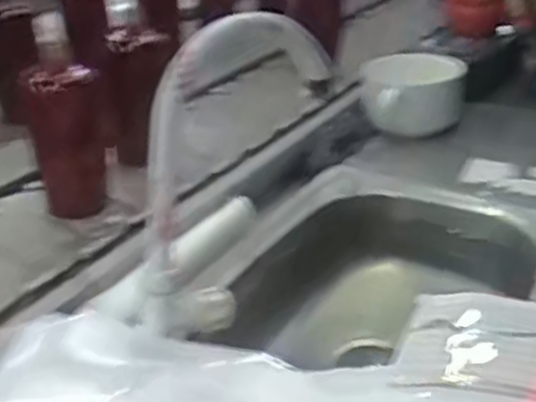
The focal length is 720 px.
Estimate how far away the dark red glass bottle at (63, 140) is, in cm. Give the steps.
Edges: (62, 62), (70, 220)
Real size ≈ 17.4 cm
Apparent size = √((70 − 62)² + (220 − 62)²) = 158 px
Distance = focal length × real size ÷ apparent size = 720 × 17.4 ÷ 158 = 79.3 cm
